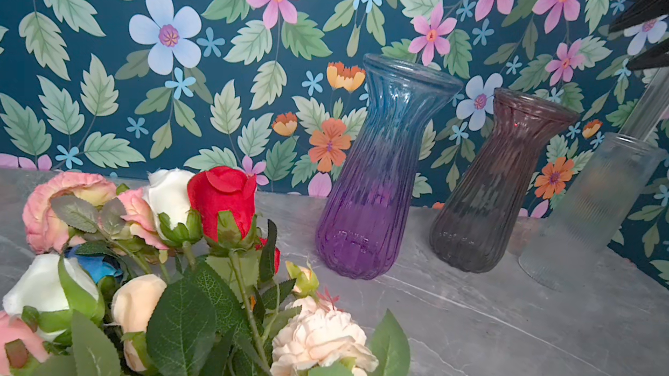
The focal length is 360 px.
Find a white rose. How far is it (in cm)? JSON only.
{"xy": [167, 197], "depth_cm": 28.0}
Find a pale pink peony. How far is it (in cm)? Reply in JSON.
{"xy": [44, 228], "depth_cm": 27.7}
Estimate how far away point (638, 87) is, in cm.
67.3
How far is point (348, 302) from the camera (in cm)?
40.2
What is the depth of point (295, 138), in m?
0.575
